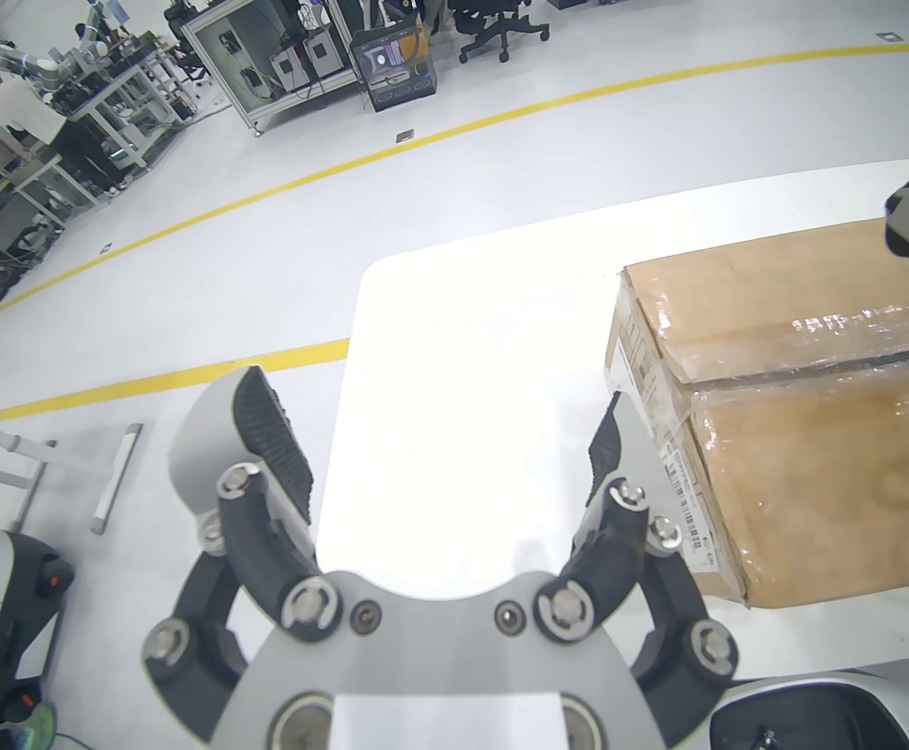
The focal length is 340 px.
<question>How broad is the computer case?</question>
<answer>0.49 m</answer>
<question>Can you tell how far the metal-framed cabinet is from the camera?</question>
<answer>2.38 m</answer>
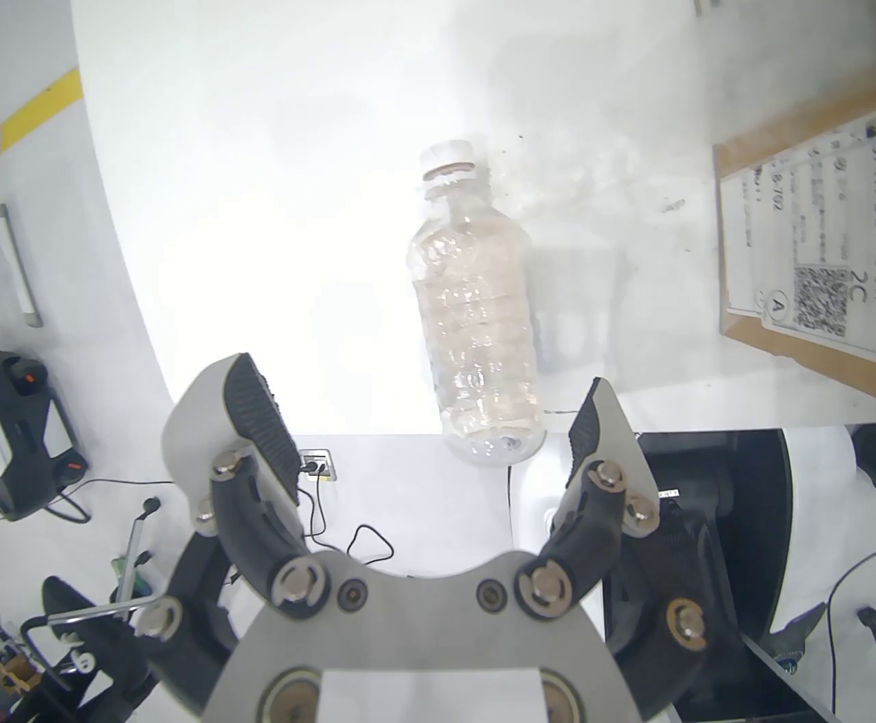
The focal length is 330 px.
<question>How broad is the bottle?</question>
<answer>0.06 m</answer>
<question>Can you tell how far the bottle is from the camera?</question>
<answer>0.18 m</answer>
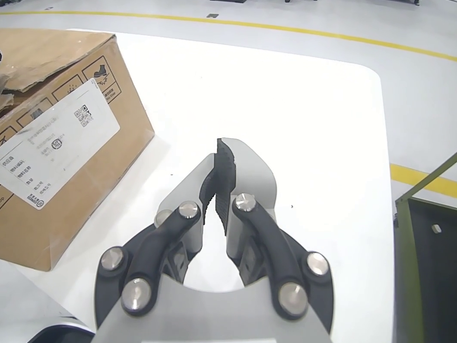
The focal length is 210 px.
<question>Can you tell how far the white label is from the camera?</question>
<answer>0.19 m</answer>
